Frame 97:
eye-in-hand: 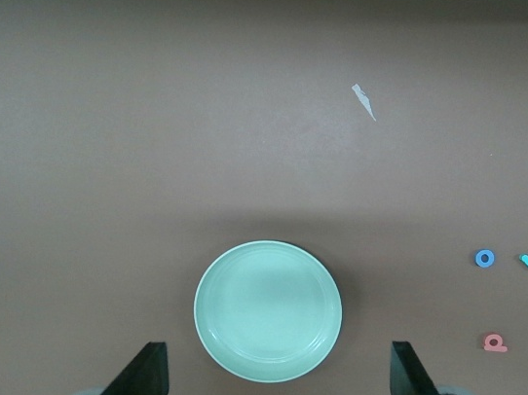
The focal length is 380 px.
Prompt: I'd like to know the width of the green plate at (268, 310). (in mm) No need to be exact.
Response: around 198 mm

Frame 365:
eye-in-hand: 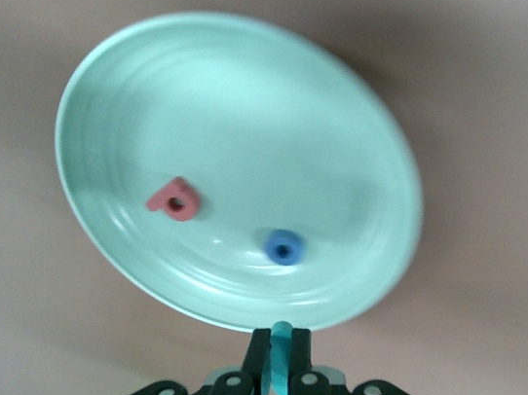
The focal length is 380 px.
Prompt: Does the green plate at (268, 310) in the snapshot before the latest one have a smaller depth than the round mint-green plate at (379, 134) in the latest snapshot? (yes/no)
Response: no

